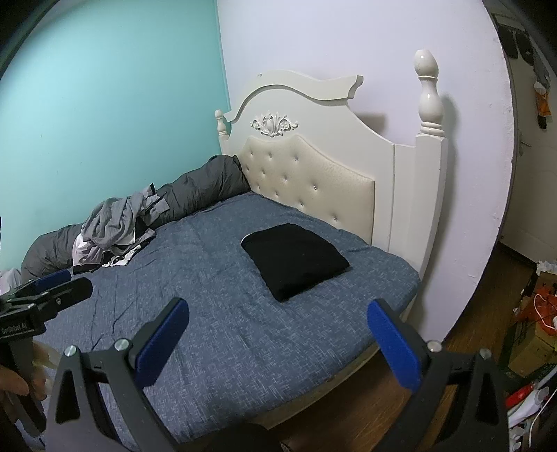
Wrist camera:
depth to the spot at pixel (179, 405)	29.7 cm
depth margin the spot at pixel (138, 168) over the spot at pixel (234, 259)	39.6 cm
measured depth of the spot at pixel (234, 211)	108.2 cm
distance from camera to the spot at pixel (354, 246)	62.3 cm
